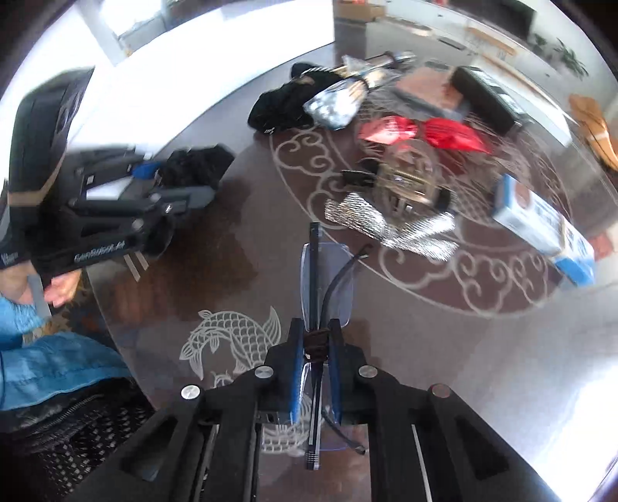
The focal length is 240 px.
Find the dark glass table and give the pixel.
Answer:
(412, 341)

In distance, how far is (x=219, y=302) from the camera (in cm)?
15.0

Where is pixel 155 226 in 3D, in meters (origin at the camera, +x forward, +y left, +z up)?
(0.128, 0.101, 0.025)

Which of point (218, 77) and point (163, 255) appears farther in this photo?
point (218, 77)

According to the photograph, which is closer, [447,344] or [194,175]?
[447,344]

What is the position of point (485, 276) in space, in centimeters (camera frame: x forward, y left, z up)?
(13.6, -12.2, -0.8)

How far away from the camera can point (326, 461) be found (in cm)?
11.2

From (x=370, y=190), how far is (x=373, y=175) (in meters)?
0.013

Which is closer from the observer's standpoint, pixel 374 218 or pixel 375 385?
pixel 375 385

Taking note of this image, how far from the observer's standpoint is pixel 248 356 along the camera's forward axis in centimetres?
13.8

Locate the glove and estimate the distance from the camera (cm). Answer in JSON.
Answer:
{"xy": [197, 164], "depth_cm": 14.7}

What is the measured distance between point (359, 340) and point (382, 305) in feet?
0.085

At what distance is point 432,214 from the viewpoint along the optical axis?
0.503 feet

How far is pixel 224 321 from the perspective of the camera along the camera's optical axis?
0.479ft

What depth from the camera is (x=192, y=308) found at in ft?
0.496

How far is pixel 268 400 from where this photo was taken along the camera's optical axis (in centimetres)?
6.9

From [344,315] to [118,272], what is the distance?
0.678ft

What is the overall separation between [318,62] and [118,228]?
31.4 cm

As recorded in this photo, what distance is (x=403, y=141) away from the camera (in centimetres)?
15.8
